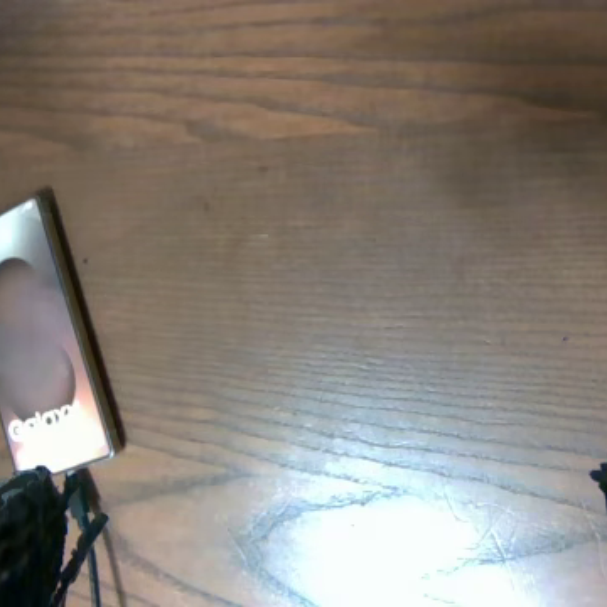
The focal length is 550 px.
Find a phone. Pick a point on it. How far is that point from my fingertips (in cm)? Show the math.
Where the fingertips would meet: pixel (315, 502), depth ≈ 9.5 cm
Phone: pixel (39, 351), depth ≈ 32.3 cm
Ahead = object depth - fingertip depth = 32.3 - 9.5 = 22.8 cm
Right of the fingertips ≈ -16.4 cm
Down from the fingertips ≈ -0.5 cm
Distance = √(ahead² + right² + down²) = √(22.8² + (-16.4)² + (-0.5)²) = 28.1 cm
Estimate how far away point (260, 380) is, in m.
0.292
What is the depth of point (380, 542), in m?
0.273
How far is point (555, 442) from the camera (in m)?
0.248
